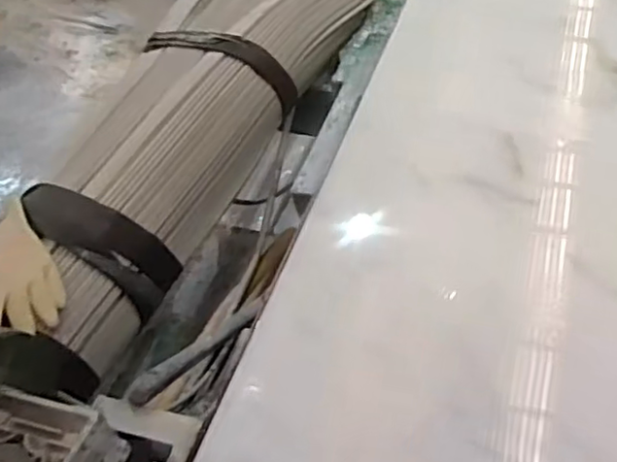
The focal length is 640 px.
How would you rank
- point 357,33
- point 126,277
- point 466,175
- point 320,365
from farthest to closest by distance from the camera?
1. point 357,33
2. point 126,277
3. point 466,175
4. point 320,365

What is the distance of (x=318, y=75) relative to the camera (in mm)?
1212

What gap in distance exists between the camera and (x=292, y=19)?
1.171 m

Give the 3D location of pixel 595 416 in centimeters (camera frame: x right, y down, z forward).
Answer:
(29.8, 19.1, 63.9)

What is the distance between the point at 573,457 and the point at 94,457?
458mm

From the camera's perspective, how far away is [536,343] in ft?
2.252

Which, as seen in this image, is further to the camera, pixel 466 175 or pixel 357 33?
pixel 357 33

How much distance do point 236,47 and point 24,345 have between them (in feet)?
1.953

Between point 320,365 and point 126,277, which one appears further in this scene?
point 126,277

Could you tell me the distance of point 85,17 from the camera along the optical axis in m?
2.440

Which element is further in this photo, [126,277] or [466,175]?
[126,277]

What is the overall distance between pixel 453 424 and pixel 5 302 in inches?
23.68

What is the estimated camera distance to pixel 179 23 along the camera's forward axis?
47.96 inches

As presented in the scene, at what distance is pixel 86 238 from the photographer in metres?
0.992

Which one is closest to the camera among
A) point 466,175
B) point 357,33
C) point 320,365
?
point 320,365

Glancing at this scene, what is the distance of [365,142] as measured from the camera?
909 millimetres

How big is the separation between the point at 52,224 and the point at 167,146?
19.5 cm

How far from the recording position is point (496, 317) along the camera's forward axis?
70.7cm

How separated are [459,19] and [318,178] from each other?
0.450 metres

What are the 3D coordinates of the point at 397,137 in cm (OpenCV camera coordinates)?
(13.4, -13.9, 91.1)

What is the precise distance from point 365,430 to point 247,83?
648 mm

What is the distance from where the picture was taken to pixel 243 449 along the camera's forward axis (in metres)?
0.672

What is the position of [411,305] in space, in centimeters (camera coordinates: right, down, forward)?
(12.3, 8.3, 73.5)
